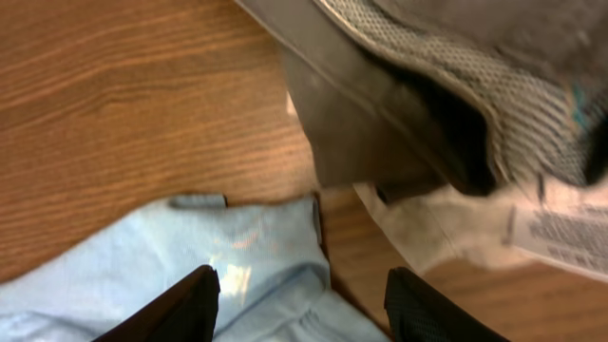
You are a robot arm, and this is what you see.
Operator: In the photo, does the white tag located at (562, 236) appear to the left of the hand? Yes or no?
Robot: no
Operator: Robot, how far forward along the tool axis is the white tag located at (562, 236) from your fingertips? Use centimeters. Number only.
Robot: 2.9
